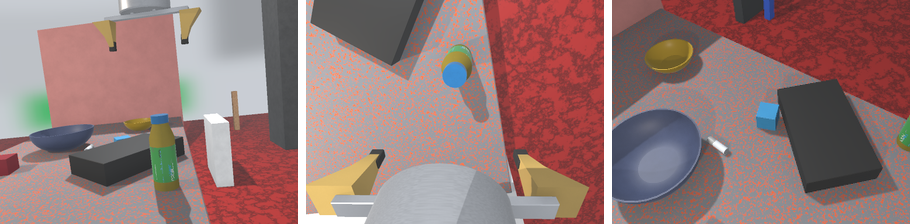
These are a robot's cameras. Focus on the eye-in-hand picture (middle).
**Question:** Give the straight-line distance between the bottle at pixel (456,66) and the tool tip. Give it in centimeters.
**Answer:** about 11.6 centimetres

